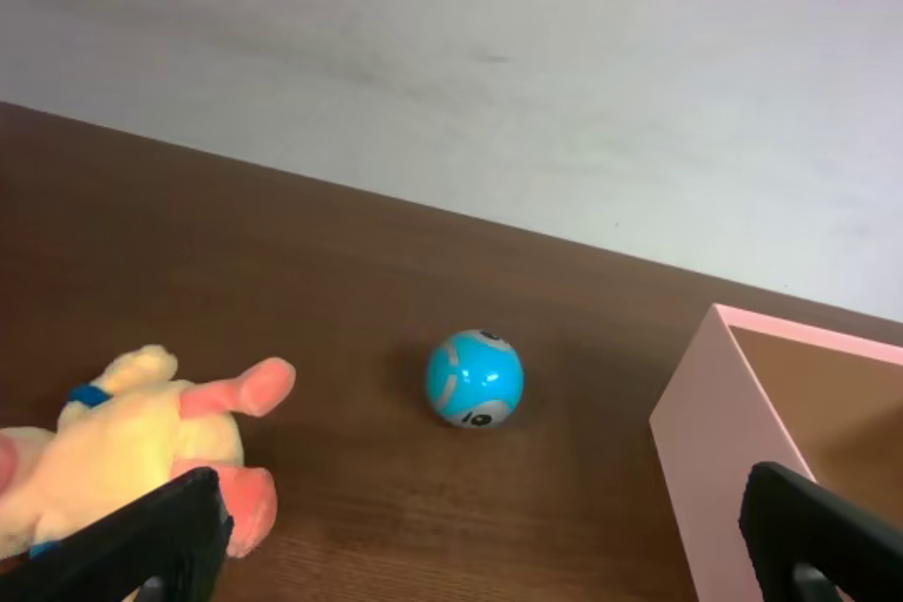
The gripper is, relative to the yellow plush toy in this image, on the right.
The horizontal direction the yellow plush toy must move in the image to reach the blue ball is right.
